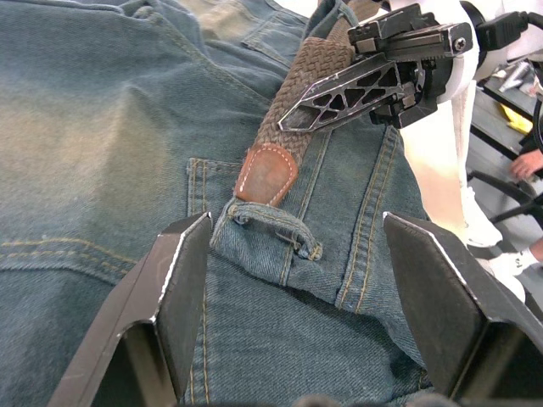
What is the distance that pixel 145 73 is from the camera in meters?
0.243

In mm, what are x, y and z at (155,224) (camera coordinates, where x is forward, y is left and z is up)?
(165, 55, -10)

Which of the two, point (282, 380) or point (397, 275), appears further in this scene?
point (282, 380)

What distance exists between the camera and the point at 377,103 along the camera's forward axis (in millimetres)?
202

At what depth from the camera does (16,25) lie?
219 millimetres

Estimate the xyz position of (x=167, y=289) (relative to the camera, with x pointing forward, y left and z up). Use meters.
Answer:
(0.066, 0.020, -0.017)

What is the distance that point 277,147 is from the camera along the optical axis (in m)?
0.190

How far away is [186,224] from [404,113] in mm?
168

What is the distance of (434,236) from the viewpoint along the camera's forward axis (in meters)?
0.079

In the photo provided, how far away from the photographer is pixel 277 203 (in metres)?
0.183

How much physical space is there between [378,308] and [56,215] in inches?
6.17

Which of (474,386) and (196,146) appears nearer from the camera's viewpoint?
(474,386)

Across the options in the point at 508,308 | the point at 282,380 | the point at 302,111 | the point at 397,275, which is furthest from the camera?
the point at 302,111

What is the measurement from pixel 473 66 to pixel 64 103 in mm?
238

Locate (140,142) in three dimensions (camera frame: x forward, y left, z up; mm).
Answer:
(197, 75, 35)

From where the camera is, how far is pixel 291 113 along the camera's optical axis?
0.630ft

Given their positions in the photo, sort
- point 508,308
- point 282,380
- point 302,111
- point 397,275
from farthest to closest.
point 302,111, point 282,380, point 397,275, point 508,308

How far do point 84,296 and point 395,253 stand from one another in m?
0.118

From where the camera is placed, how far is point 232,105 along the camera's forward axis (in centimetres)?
25.2

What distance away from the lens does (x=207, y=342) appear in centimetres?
13.6

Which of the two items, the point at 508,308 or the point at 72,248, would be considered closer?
the point at 508,308

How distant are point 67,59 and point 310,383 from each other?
0.242 metres

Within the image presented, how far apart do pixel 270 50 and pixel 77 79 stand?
0.625 ft
